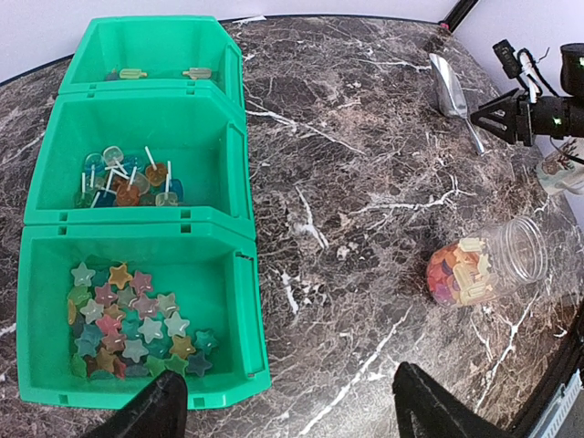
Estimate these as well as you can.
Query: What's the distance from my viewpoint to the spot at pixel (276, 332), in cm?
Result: Maybe 26.7 centimetres.
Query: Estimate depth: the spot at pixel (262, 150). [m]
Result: The depth is 0.334 metres.
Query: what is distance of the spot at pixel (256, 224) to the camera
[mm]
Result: 301 millimetres from the camera.
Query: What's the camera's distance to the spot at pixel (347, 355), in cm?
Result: The camera is 27.5 centimetres from the spot at pixel (347, 355).
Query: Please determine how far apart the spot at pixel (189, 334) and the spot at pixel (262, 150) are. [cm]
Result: approx 20.2 centimetres
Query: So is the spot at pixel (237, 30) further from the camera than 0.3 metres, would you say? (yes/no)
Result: Yes.
